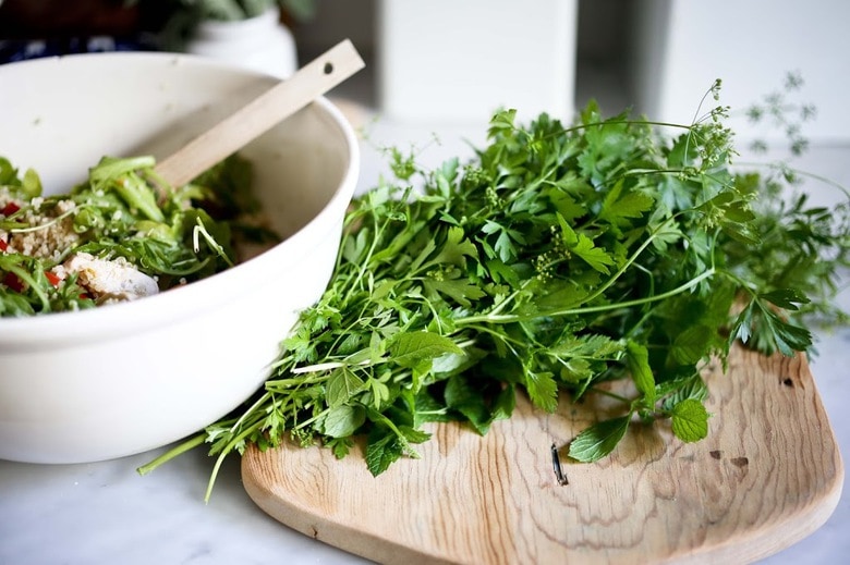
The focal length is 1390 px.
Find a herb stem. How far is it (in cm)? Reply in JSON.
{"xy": [173, 453], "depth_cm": 73.4}
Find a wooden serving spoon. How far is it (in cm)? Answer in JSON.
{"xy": [262, 113], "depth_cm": 81.4}
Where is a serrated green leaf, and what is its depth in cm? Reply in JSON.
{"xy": [420, 347], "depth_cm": 72.0}
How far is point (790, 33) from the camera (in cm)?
102.0
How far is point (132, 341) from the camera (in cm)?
64.4
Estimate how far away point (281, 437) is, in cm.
74.0
